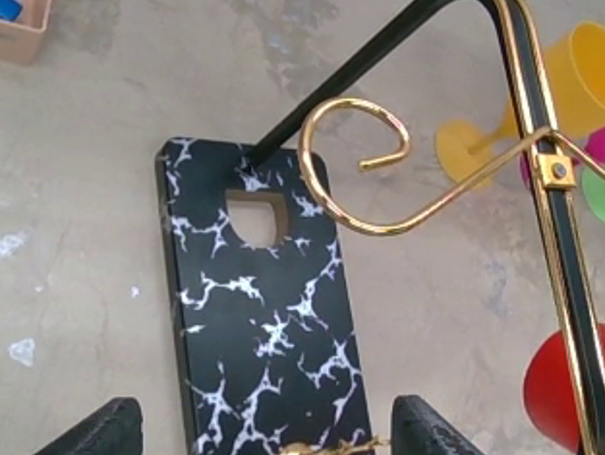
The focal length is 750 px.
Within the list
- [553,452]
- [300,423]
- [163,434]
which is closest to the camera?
[163,434]

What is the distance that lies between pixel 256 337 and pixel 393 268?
162mm

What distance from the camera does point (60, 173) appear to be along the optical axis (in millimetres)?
517

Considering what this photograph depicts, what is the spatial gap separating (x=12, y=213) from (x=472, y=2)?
554mm

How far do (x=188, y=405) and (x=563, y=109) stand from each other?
36.9 centimetres

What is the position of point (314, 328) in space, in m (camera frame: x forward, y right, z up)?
(0.555, 0.009, -0.075)

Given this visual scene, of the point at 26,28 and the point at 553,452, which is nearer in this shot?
the point at 26,28

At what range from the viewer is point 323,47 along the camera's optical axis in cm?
68.9

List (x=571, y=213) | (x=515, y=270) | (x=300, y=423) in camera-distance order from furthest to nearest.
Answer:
(x=515, y=270)
(x=300, y=423)
(x=571, y=213)

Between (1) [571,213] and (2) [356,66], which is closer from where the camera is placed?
(1) [571,213]

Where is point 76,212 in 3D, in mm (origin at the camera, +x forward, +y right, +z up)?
(512, -153, 10)

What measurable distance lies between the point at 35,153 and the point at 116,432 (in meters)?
0.43

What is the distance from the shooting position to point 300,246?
0.57 m

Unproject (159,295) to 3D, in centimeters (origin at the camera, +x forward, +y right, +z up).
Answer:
(52.1, -9.9, -4.8)

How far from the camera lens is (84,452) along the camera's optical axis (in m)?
0.11

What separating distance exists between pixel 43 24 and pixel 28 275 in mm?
165

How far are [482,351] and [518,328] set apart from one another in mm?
56

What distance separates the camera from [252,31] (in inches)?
25.61

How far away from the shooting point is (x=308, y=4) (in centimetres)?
69.7

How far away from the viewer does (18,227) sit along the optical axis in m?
0.49

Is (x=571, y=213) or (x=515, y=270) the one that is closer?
(x=571, y=213)

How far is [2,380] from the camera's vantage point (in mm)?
450

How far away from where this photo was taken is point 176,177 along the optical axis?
1.771 feet
